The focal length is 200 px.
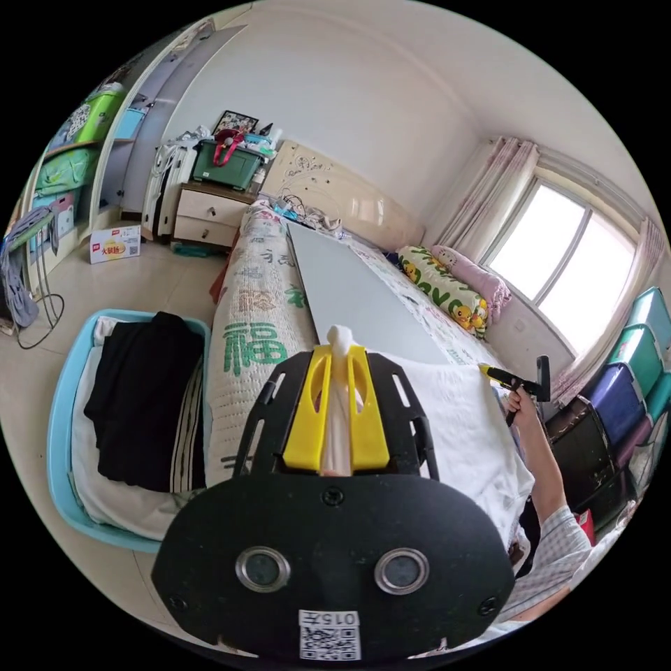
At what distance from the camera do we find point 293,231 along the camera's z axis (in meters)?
1.117

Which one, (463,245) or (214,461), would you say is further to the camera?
(463,245)

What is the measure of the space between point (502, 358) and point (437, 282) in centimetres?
116.9

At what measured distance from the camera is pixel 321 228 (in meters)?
1.696

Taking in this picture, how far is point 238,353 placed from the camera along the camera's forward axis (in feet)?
1.031

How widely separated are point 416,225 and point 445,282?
154.4 centimetres

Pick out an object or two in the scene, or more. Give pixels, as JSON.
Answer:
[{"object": "blue basket", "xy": [63, 419]}, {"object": "white long sleeve", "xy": [461, 419]}]

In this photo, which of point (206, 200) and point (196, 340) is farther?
point (206, 200)

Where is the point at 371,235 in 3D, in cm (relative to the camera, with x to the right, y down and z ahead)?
(47.5, -149.2, 247.5)

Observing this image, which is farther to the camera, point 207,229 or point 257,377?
point 207,229

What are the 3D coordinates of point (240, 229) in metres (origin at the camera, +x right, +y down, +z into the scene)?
(-0.768, -0.889, 1.286)

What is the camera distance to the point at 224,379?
10.73 inches

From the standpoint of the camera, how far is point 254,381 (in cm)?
28.2

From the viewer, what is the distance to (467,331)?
160.9 cm

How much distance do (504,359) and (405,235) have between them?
7.298ft

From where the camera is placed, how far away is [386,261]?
2.048m

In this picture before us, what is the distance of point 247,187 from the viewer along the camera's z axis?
148.3cm

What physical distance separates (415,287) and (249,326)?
1.725m
